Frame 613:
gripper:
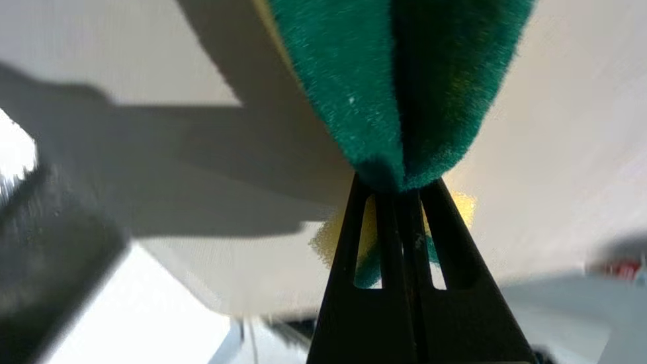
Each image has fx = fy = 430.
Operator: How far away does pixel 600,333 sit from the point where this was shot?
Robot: ~26.4 cm.
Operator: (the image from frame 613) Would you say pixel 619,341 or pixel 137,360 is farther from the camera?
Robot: Pixel 137,360.
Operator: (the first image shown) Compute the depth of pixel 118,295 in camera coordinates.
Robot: ~27.3 cm.
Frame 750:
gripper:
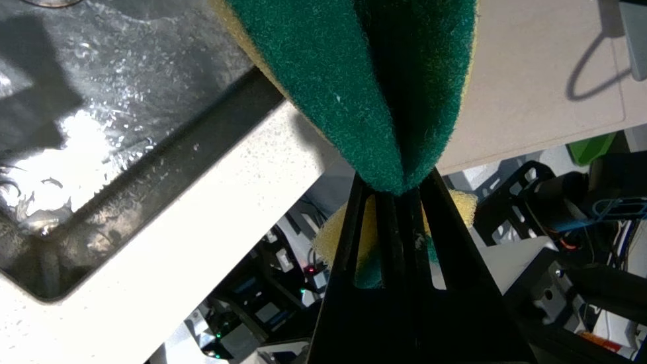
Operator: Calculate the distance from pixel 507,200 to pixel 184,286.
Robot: ~50.0 cm.
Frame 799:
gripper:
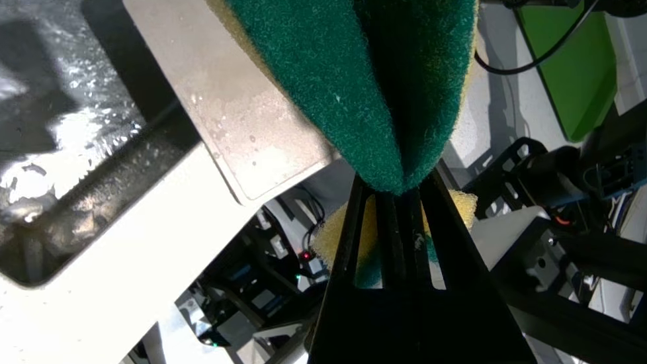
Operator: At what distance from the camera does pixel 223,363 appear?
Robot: ~113.5 cm.
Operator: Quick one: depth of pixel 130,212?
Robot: ~42.3 cm.
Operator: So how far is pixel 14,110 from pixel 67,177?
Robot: ~9.7 cm.
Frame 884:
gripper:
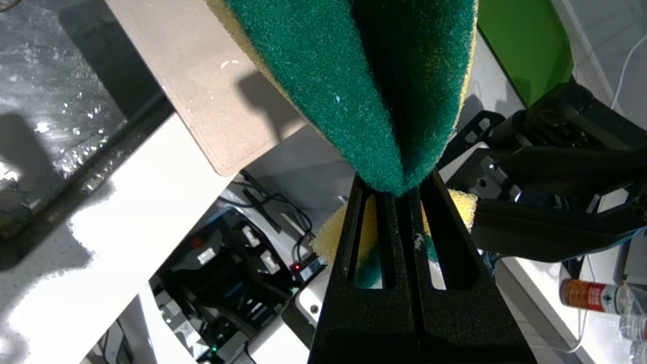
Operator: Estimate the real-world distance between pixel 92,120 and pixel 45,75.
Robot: ~8.0 cm.
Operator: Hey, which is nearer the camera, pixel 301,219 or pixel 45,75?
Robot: Pixel 45,75.
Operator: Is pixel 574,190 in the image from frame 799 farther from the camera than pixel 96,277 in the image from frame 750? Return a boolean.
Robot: True
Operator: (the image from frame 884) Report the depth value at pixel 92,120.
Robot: ~64.2 cm.
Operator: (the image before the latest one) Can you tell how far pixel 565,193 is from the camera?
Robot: ~61.5 cm.
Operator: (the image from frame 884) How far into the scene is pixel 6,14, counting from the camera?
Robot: ~60.2 cm.
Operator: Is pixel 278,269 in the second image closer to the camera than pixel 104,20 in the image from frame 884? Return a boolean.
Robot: False
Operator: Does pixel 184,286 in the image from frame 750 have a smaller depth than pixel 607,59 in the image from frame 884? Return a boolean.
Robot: True
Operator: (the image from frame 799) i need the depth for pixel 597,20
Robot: ~89.8 cm.
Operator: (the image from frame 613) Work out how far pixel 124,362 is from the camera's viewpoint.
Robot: ~28.6 cm.
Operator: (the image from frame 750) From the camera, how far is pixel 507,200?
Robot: ~68.0 cm.
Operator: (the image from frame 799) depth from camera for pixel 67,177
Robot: ~57.7 cm.
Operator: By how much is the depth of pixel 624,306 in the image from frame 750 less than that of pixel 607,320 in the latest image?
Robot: 70.2 cm.
